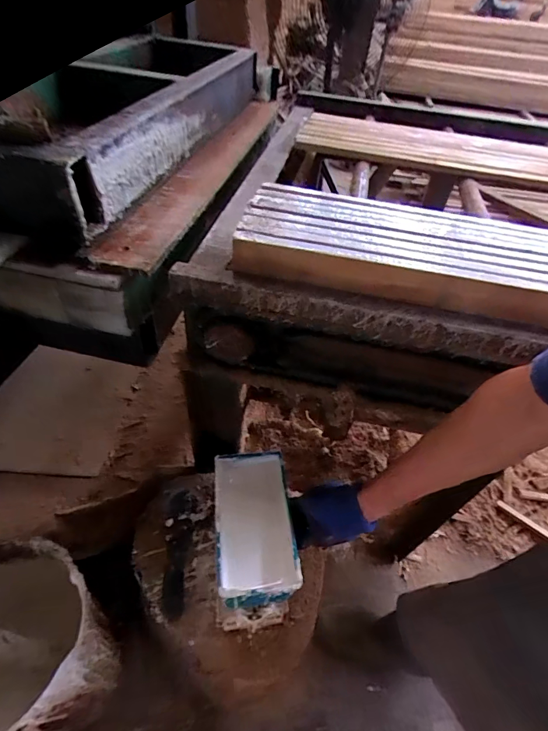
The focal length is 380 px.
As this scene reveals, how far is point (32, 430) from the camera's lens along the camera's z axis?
1.215 meters

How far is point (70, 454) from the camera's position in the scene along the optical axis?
1.234 meters

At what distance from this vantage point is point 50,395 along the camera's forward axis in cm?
125.3

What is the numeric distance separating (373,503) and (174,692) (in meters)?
0.672

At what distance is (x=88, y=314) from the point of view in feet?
1.907

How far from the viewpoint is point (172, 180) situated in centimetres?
73.8

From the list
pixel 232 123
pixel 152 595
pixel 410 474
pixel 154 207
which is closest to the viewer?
pixel 410 474

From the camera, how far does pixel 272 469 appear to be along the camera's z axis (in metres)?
0.568

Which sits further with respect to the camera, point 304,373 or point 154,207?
point 154,207

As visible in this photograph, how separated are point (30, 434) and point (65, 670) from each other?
86.0 cm

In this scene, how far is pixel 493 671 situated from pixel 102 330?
75.1 centimetres

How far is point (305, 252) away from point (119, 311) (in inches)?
11.55

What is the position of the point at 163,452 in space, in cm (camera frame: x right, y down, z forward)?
(-37.0, 29.1, 125.9)

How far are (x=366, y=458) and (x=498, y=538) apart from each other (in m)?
0.446

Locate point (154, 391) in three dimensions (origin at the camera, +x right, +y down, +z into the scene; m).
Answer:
(-0.489, 0.108, 1.540)

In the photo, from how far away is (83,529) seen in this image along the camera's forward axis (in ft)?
3.023

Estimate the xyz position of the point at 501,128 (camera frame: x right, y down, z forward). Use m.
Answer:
(0.780, -0.810, 1.299)

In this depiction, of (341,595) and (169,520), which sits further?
(341,595)

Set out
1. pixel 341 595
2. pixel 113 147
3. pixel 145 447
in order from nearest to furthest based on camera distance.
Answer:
1. pixel 113 147
2. pixel 341 595
3. pixel 145 447

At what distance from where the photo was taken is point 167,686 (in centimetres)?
77.0

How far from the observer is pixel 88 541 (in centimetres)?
93.8

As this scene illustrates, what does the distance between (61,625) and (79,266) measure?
0.732m
